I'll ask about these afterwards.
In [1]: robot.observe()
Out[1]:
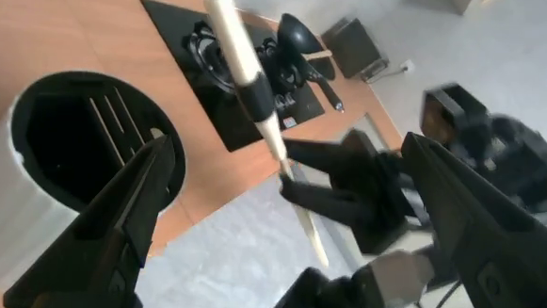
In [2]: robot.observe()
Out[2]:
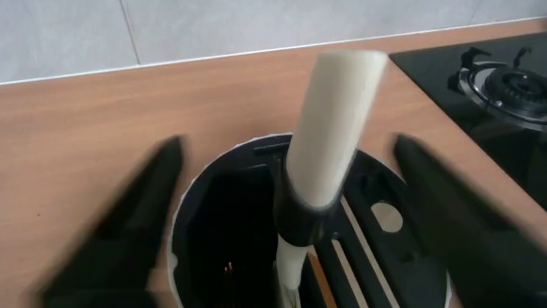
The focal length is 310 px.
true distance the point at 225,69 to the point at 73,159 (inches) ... 10.1
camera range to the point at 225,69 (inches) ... 19.7
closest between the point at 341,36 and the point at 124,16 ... point at 124,16
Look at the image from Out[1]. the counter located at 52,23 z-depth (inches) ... 19.9
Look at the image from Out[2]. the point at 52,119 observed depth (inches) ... 15.8
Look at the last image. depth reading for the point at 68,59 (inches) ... 18.3
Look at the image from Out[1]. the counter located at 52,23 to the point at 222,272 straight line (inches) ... 52.6
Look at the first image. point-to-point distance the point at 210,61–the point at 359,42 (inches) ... 46.3
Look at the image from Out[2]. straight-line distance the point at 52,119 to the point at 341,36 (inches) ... 19.7
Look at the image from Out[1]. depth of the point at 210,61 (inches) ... 32.1
